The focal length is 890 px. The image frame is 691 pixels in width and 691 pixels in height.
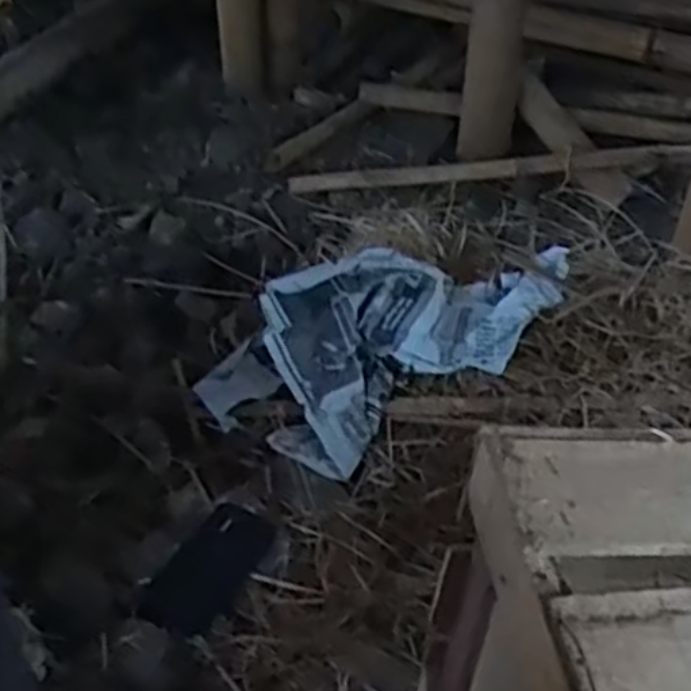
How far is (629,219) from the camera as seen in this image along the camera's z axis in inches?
62.37

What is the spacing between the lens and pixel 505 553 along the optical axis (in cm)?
53.8

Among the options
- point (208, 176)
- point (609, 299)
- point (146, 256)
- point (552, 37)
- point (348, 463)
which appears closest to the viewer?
point (348, 463)

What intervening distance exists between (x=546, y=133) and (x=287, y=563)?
104.5 cm

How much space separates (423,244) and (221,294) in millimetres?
320

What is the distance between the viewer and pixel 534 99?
1665 mm

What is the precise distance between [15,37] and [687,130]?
152.3 cm

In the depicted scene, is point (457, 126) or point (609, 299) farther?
point (457, 126)

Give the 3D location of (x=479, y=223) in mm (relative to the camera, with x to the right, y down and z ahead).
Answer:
(223, -203, 1475)

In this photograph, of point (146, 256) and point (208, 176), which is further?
point (208, 176)

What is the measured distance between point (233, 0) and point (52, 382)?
94.3 cm

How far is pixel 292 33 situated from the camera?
1.839 m

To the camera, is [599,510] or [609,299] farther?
[609,299]

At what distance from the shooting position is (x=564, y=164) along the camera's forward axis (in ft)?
5.243

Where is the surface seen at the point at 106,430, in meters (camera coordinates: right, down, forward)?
(-0.291, 0.104, 1.091)

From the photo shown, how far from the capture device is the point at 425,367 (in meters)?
1.186

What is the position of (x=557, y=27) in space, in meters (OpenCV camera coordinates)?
(0.433, -0.648, 1.803)

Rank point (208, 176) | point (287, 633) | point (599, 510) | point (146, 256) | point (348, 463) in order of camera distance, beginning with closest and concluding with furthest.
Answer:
point (599, 510)
point (287, 633)
point (348, 463)
point (146, 256)
point (208, 176)

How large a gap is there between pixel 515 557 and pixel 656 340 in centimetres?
77.4

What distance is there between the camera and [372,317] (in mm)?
1173

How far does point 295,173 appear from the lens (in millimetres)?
1653

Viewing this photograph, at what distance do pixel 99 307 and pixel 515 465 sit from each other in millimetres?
908

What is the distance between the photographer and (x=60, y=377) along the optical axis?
3.964 ft
